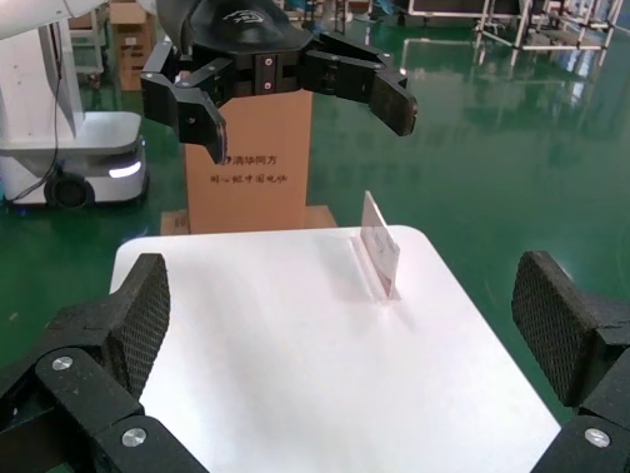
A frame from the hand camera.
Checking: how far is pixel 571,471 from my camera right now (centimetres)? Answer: 7.4 centimetres.
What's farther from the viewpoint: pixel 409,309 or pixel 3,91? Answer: Pixel 3,91.
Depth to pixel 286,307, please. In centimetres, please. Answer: 80.1 centimetres.
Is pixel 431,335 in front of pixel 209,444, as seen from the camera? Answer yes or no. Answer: No.
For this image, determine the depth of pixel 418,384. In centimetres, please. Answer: 67.6 centimetres.
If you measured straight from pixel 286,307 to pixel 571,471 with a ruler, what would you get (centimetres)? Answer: 73.4 centimetres.
